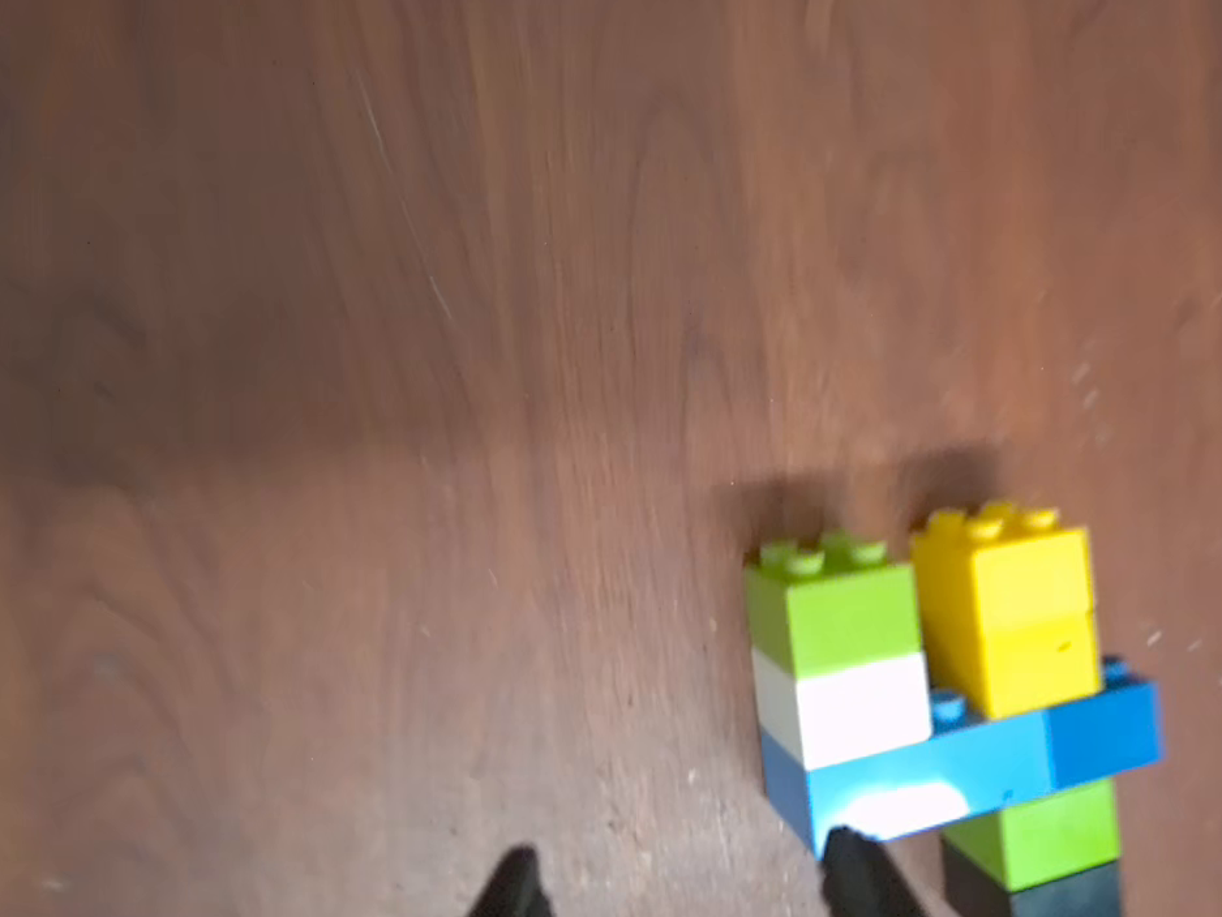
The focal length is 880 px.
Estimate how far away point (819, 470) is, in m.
0.23
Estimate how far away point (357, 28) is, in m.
0.20
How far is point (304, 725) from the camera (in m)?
0.20
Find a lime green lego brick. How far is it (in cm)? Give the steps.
Pixel: (1037, 841)
Edge pixels: (972, 861), (1115, 817)
Apparent size = √((1115 − 972)² + (861 − 817)²) = 150 px
Actual size ≈ 3.5 cm
Depth = focal length × actual size ÷ apparent size = 880 × 3.5 ÷ 150 = 20.5 cm
